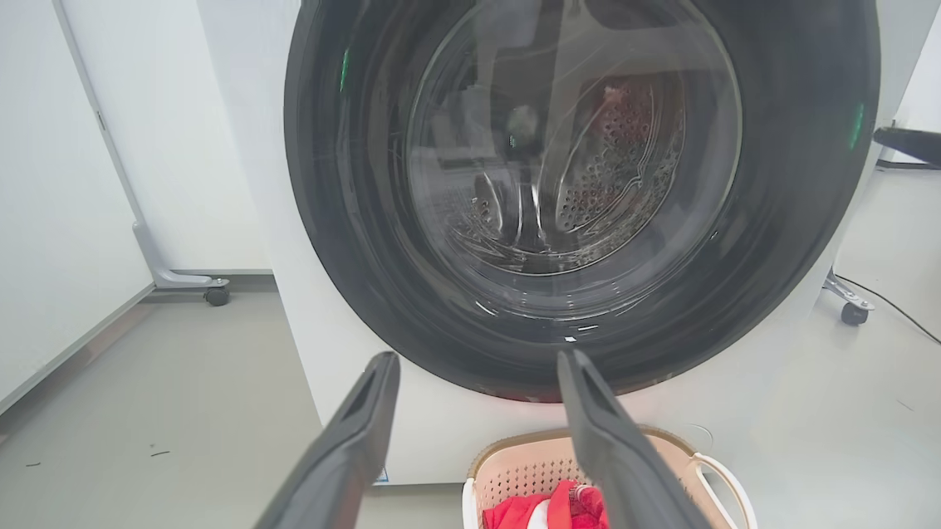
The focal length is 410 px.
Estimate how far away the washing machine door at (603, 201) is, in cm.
33.5
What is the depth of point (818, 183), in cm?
31.6
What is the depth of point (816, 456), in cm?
62.3
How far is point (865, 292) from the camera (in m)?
1.094
